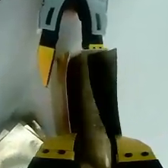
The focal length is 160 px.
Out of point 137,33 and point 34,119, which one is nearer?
point 34,119

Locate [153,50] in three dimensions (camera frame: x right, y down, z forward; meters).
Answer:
(0.158, -0.074, 0.339)

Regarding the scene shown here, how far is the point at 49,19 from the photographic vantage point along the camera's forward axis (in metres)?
0.188

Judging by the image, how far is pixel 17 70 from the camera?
0.253 metres

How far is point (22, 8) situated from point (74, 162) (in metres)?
0.265

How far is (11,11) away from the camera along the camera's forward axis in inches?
9.64

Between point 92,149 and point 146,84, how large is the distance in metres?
0.248

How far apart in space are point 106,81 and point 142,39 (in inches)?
10.01

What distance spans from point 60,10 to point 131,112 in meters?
0.238

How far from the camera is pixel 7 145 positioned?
0.217 meters

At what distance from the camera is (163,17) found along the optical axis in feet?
1.154

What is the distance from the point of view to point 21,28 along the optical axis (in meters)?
0.252

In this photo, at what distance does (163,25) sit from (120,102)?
0.743 ft

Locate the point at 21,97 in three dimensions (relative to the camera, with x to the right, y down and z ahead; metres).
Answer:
(-0.105, 0.025, 0.255)

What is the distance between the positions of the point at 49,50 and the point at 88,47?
52mm

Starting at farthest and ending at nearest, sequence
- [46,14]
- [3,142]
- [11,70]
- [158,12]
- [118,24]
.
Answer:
[158,12] → [118,24] → [11,70] → [3,142] → [46,14]

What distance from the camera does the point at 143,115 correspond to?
1.081 ft

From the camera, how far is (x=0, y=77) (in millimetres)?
244

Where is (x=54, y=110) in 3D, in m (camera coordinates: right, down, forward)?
(-0.051, 0.046, 0.272)

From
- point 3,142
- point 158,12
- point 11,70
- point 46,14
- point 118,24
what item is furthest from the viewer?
point 158,12

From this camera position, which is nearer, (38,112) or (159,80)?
(38,112)

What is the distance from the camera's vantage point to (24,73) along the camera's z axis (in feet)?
0.841

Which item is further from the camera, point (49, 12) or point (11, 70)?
point (11, 70)
